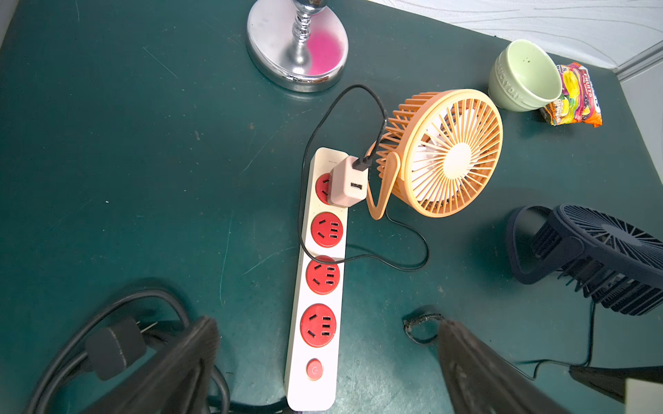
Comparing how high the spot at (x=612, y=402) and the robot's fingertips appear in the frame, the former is lower.
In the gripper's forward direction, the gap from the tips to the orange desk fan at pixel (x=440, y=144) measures 16.8 cm.
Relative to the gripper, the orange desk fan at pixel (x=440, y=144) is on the right.
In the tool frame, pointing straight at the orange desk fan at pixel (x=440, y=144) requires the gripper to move up.
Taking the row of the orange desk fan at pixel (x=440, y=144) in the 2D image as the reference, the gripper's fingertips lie below it.
